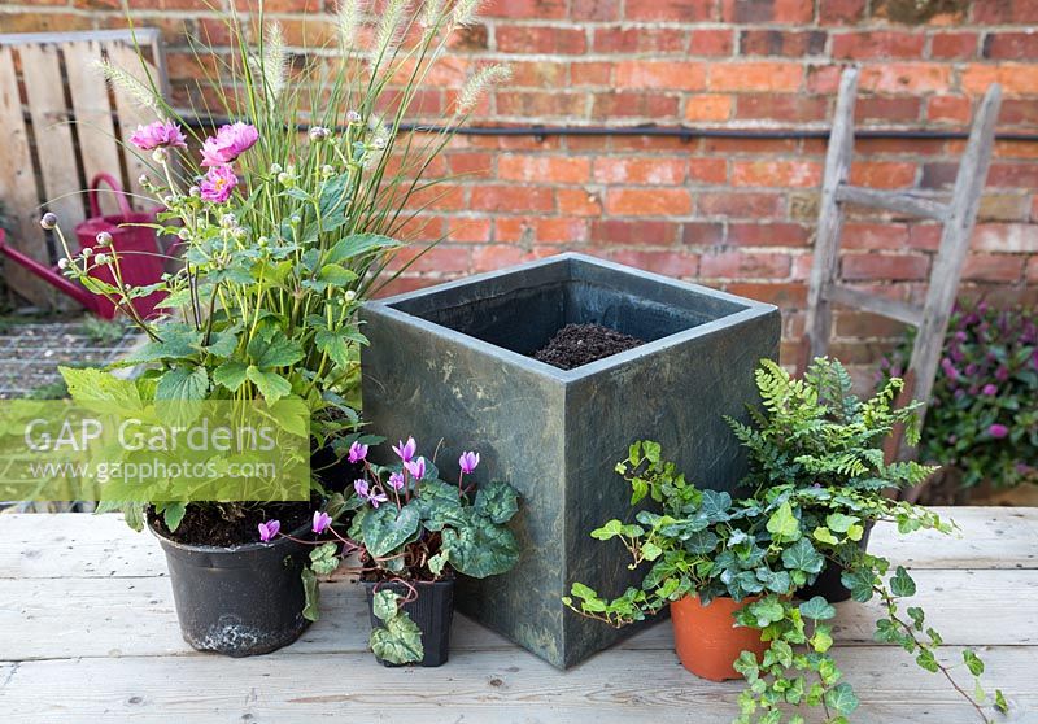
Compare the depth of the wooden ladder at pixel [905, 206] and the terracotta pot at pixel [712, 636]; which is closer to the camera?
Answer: the terracotta pot
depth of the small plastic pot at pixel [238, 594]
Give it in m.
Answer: roughly 1.97 metres
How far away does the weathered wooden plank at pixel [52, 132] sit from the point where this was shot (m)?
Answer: roughly 3.49 metres
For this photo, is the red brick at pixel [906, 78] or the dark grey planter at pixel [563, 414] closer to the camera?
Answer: the dark grey planter
